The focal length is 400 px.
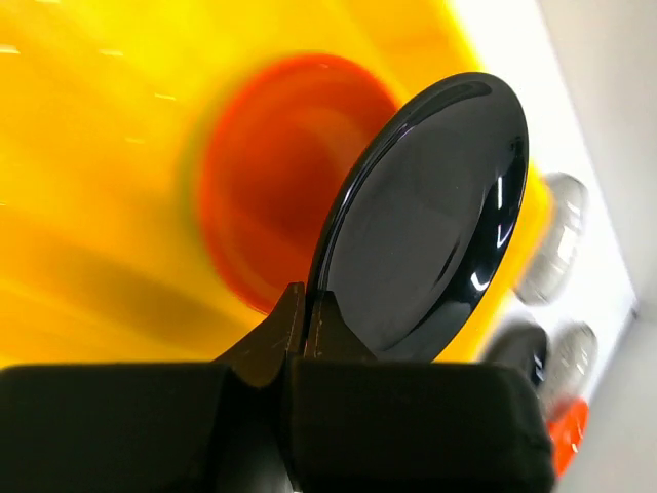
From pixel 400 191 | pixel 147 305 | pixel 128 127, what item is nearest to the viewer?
pixel 400 191

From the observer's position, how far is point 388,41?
23.6 centimetres

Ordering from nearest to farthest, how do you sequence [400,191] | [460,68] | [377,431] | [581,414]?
[377,431] < [400,191] < [460,68] < [581,414]

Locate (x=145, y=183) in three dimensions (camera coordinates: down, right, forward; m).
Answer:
(-0.032, -0.088, 0.193)

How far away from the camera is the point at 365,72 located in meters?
0.242

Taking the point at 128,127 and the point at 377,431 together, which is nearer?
the point at 377,431

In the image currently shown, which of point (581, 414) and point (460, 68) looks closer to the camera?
point (460, 68)

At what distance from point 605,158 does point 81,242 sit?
1.707 ft

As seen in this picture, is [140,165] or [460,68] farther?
[460,68]

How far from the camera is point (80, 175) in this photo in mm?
176

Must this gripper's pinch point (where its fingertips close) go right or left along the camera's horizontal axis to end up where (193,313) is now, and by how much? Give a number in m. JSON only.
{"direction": "left", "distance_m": 0.069}

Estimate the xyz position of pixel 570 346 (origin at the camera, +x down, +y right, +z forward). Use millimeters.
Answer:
(140, 351, 580)

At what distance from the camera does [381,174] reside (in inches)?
5.62

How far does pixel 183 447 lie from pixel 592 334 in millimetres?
703

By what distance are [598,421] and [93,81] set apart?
3.159 feet

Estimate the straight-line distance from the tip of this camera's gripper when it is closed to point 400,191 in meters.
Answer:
0.053

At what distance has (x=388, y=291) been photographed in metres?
0.182

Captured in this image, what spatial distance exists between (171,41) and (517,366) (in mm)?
465

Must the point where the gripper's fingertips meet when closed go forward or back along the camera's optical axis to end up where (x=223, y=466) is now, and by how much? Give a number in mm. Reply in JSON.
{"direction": "back", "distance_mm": 106}

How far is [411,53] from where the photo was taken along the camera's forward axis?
0.237 meters

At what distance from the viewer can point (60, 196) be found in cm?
17.4

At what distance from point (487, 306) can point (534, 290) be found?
0.603 ft

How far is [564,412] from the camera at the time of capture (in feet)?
1.999

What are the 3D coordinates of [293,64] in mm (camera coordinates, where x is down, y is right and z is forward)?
(-101, -19, 219)

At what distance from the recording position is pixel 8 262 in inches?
6.64

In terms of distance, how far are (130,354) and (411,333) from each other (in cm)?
14.6

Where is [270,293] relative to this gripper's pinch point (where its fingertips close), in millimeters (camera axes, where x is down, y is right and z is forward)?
(8, -27, 83)
